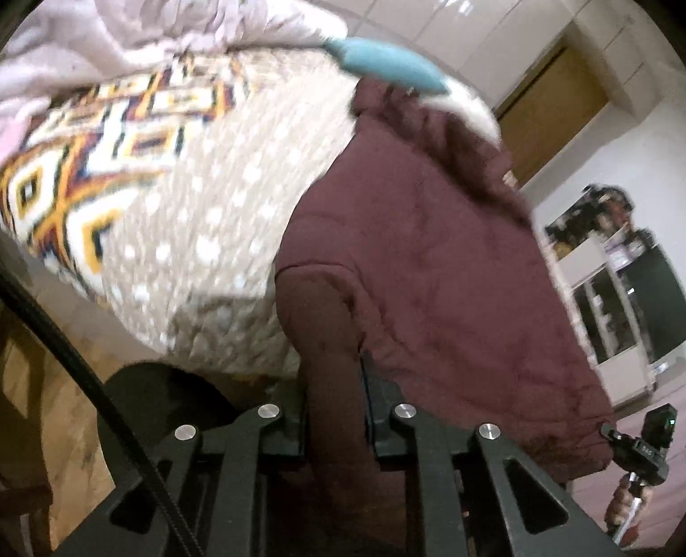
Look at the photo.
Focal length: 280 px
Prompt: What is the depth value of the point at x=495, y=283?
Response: 12.0in.

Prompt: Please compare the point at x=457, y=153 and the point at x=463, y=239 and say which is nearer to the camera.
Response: The point at x=463, y=239.

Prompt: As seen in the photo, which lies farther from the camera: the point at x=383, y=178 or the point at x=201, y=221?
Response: The point at x=383, y=178.

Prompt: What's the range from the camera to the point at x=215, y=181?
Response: 8.0in.

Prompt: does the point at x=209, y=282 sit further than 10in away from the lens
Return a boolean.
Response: False

